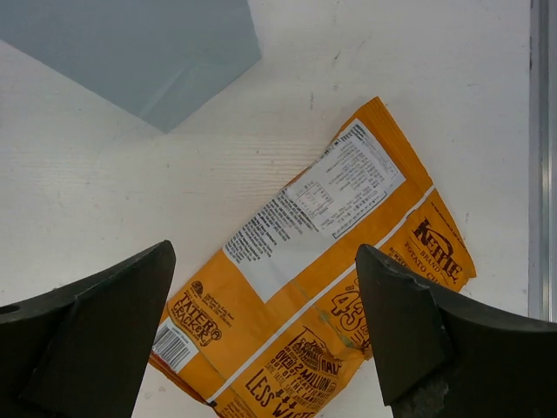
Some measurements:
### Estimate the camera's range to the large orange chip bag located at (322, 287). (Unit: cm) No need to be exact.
The large orange chip bag located at (322, 287) has a depth from the camera of 25 cm.

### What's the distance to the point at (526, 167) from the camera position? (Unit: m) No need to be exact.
From the viewpoint of this photo, the point at (526, 167) is 0.29 m away.

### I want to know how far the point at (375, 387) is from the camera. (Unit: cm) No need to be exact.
The point at (375, 387) has a depth from the camera of 30 cm.

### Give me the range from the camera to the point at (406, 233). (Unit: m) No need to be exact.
The point at (406, 233) sits 0.26 m from the camera.

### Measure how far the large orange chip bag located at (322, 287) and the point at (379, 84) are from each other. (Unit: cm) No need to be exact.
A string stretched from the large orange chip bag located at (322, 287) to the point at (379, 84) would measure 18 cm.

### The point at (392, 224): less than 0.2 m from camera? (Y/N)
N

